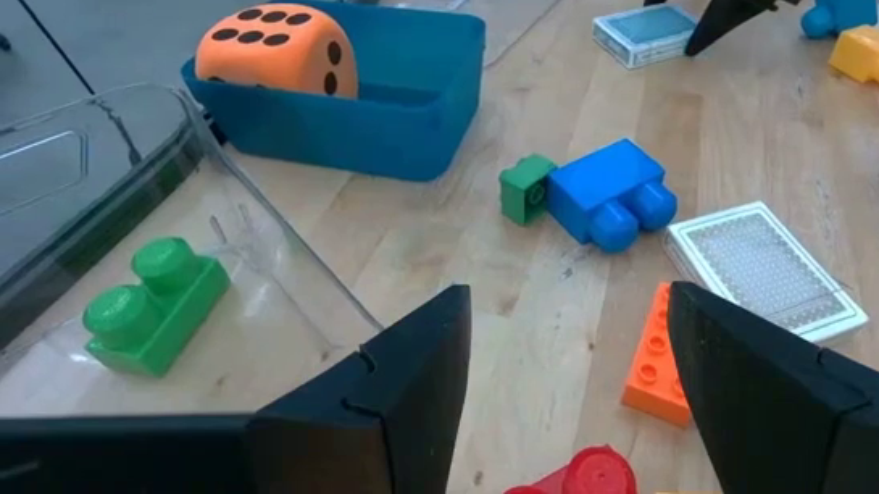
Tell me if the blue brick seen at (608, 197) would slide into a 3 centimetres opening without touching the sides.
nope
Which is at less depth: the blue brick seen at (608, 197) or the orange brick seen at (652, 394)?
Closer: the orange brick
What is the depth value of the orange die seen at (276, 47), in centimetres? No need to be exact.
Its depth is about 33 centimetres.
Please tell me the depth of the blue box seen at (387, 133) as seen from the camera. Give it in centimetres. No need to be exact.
I'd say 33 centimetres.
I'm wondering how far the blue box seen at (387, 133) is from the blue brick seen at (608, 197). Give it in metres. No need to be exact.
0.14 metres or so.
